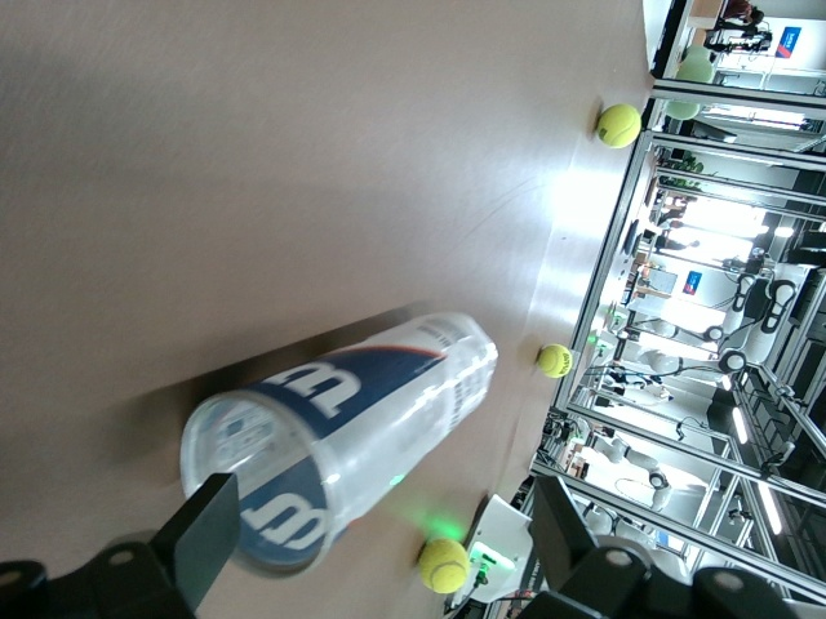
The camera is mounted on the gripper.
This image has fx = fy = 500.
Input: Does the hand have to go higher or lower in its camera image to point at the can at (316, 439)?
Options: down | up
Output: up
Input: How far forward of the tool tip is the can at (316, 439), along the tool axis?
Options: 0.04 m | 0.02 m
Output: 0.02 m
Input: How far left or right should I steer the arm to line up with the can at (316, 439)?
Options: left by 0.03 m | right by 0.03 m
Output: left by 0.03 m
